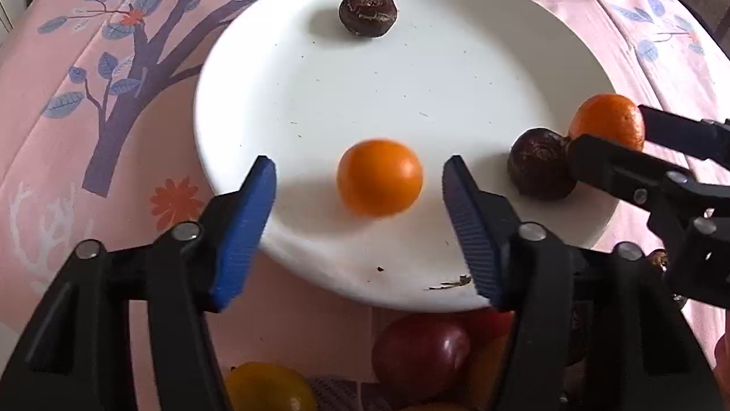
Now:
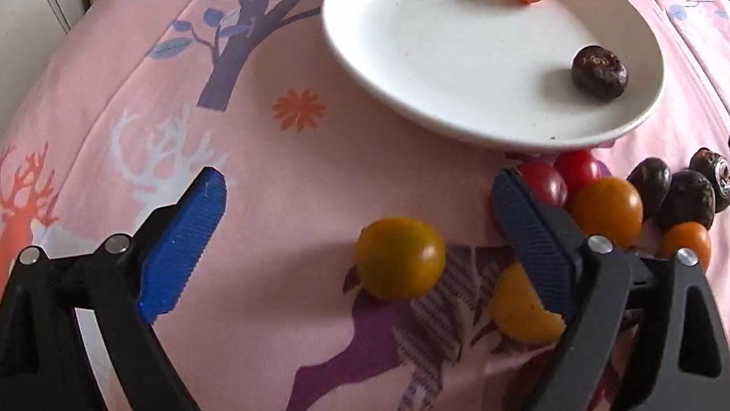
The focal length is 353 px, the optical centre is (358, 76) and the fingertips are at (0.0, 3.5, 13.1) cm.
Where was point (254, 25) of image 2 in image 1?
[144, 80]
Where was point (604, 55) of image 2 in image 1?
[552, 145]
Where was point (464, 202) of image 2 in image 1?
[354, 331]
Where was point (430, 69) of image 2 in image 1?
[326, 159]
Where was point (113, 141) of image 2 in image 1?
[12, 220]
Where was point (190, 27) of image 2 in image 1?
[84, 78]
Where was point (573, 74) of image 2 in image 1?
[510, 166]
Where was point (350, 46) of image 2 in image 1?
[224, 128]
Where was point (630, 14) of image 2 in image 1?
[592, 72]
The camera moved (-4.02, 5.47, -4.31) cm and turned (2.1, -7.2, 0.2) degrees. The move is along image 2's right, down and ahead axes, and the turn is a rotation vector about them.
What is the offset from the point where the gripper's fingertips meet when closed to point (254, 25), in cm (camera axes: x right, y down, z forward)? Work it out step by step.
In image 1: (144, 80)
Lens distortion: noticeable, but triangulation still works here
Corrected for the turn = (144, 80) rotated by (-2.1, 7.2, -0.2) degrees = (200, 93)
Parallax in y = 93 − 25 = 68 px
Pixels from centre = 93 − 76 = 17 px
Depth = (focal length × move down − pixels from centre × move ahead) ÷ parallax = (353 × 5.47 − 17 × (-4.31)) ÷ 68 = (1930.91 − (-73.27)) ÷ 68 = 2004.18 ÷ 68 = 29.5 cm
Right of the camera ≈ -8.9 cm
Down from the camera ≈ -4.5 cm
Offset = (right, down, depth) − fingertips = (-8.9, -4.5, 29.5) − (0.0, 3.5, 13.1) = (-8.9, -8.0, 16.4) cm
Is that point where the fingertips would close? no
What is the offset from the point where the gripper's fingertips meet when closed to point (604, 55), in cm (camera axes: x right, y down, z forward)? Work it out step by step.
In image 1: (552, 145)
Lens distortion: too large to triangulate
Depth ≈ 19.1 cm
Right of the camera ≈ 16.3 cm
Down from the camera ≈ -1.4 cm
Offset = (right, down, depth) − fingertips = (16.3, -1.4, 19.1) − (0.0, 3.5, 13.1) = (16.3, -4.9, 6.0) cm
Is that point where the fingertips would close? no
